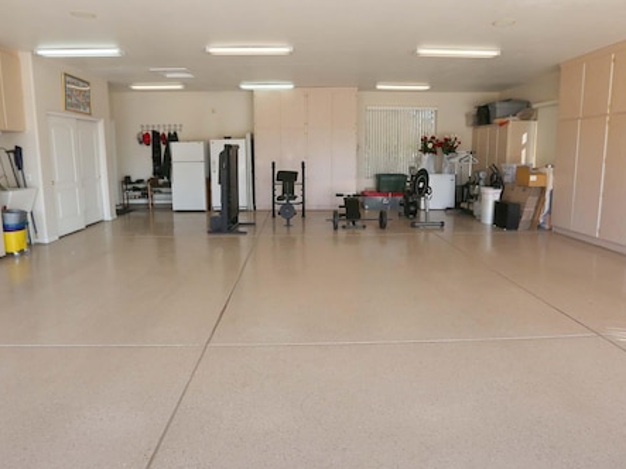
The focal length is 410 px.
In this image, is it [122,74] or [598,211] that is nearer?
[598,211]

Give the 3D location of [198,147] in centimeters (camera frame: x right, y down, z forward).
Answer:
(-269, -206, 956)

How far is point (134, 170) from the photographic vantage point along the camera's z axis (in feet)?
34.2

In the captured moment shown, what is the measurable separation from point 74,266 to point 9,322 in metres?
1.82

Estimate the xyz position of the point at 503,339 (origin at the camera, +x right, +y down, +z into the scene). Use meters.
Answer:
(1.43, 0.78, 3.14)

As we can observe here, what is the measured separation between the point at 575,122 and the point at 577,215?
151 cm

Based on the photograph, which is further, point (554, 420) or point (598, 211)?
point (598, 211)

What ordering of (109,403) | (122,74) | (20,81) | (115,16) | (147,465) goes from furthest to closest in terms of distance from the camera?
1. (122,74)
2. (20,81)
3. (115,16)
4. (109,403)
5. (147,465)

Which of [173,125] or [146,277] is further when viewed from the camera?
[173,125]

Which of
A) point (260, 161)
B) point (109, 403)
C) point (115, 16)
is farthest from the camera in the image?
point (260, 161)

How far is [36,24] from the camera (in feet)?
15.5

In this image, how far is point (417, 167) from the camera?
10.6m

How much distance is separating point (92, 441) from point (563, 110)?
25.6 feet

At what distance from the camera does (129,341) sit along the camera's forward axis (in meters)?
3.15

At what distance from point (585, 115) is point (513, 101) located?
9.50ft

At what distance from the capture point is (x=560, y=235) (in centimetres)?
705

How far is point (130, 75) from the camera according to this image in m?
7.89

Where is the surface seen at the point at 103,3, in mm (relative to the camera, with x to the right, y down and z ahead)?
(-2130, -2357, 4047)

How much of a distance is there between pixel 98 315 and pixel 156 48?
13.4 feet

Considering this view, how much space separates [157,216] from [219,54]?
4.37 m

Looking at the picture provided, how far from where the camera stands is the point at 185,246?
6.29 meters

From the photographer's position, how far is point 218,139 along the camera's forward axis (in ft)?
33.4

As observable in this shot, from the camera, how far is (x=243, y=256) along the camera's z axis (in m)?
5.66
